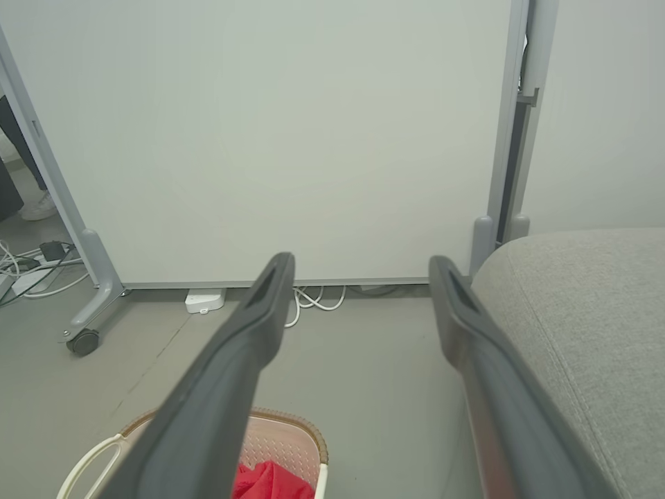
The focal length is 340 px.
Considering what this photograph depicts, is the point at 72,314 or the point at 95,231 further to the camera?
the point at 72,314

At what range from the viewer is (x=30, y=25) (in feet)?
2.177

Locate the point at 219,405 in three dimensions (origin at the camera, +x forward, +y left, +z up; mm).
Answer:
(67, 21, -30)

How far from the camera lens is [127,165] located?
786 mm

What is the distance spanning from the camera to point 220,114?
0.698m

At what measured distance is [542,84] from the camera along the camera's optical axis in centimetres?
57.8

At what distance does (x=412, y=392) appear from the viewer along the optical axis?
642 millimetres

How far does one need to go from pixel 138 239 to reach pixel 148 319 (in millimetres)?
220

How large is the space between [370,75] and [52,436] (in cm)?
90.5

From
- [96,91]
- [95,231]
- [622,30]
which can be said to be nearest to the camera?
[622,30]

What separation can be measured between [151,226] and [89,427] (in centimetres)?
43.7

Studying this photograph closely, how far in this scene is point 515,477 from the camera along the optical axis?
50mm

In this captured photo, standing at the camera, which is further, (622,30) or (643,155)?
(643,155)

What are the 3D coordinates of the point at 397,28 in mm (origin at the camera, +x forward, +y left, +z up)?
(576, -113, 388)

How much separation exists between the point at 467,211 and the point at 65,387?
0.958 m

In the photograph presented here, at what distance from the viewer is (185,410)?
0.063 m

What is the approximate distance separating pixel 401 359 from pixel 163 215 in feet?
2.113

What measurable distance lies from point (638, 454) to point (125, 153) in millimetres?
929

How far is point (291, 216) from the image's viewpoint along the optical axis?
0.792 m

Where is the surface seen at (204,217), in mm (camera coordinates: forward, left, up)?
(826, 299, 76)

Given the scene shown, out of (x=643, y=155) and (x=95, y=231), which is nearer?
(x=643, y=155)

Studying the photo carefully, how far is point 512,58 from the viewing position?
569 millimetres

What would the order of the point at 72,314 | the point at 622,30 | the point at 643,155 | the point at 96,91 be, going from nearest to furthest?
the point at 622,30 < the point at 643,155 < the point at 96,91 < the point at 72,314
